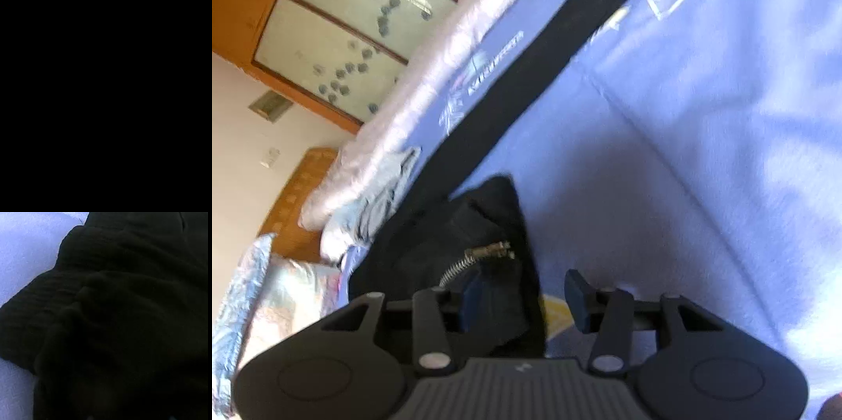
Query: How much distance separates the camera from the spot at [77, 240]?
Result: About 207 mm.
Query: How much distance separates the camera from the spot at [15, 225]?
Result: About 246 mm.
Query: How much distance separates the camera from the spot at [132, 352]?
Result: About 159 mm.
